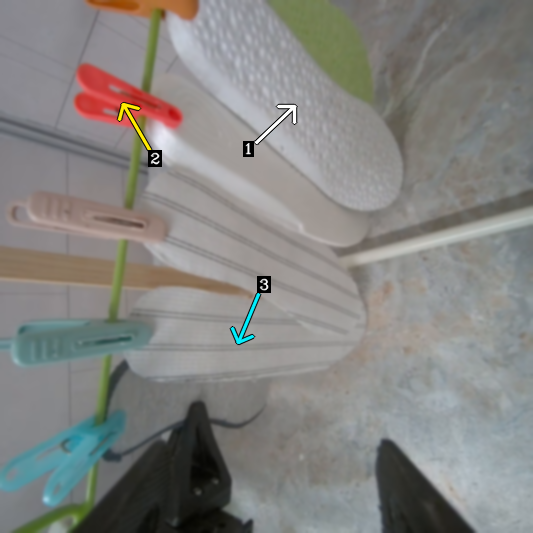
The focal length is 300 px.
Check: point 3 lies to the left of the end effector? Yes.
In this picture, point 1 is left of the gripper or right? Right.
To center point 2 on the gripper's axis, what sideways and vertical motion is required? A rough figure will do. Left: 0.07 m; up: 0.09 m.
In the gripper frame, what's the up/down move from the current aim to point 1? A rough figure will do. Up: 0.10 m.
